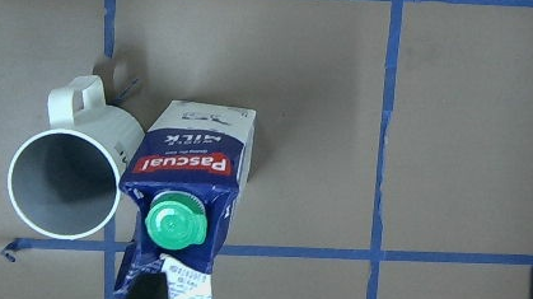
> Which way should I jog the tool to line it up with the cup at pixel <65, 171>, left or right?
Relative to the gripper, the cup at pixel <65, 171> is on the left.
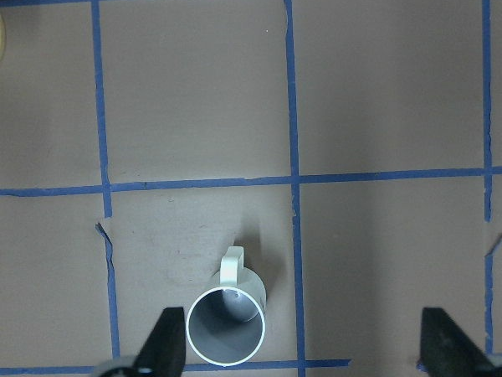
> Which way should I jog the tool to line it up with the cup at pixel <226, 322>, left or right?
Relative to the gripper, the cup at pixel <226, 322> is on the left.
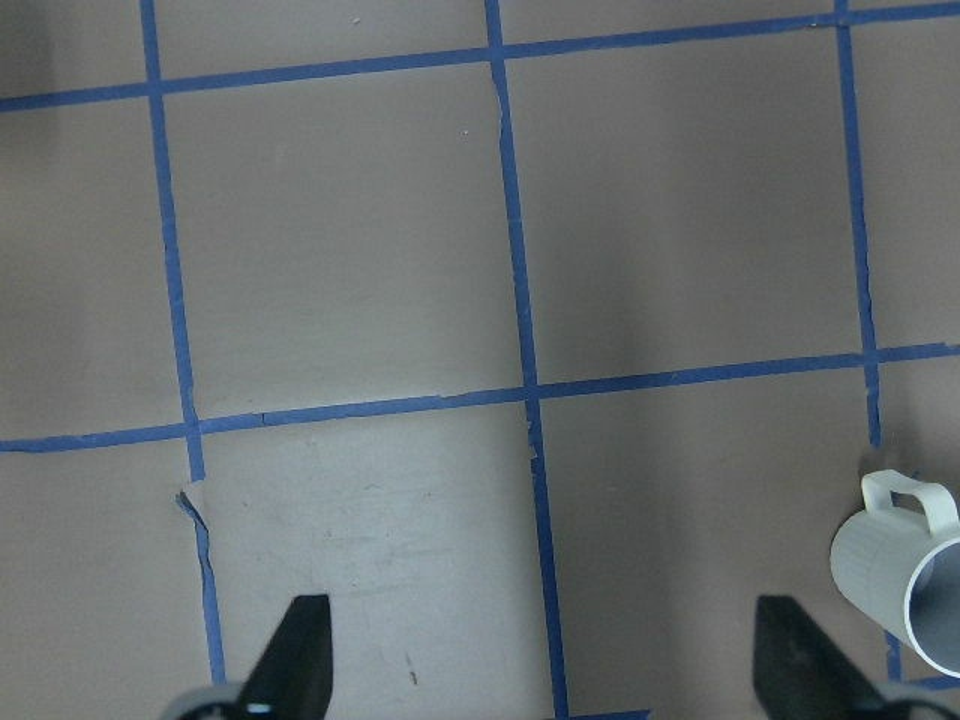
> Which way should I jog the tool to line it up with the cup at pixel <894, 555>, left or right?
Relative to the gripper, the cup at pixel <894, 555> is on the right.
